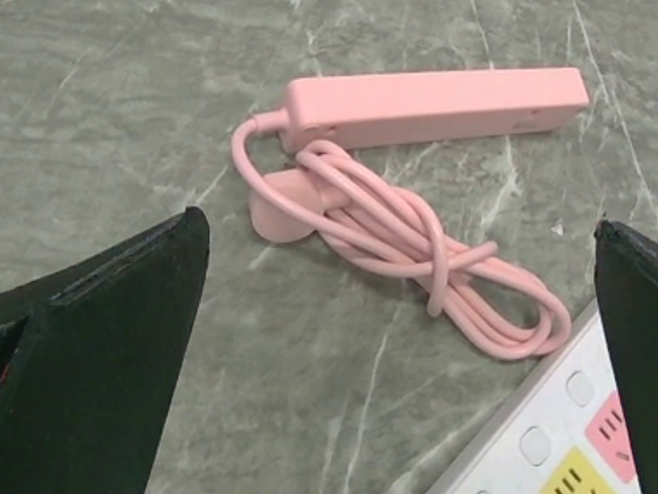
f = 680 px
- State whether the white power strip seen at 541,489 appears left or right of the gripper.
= right
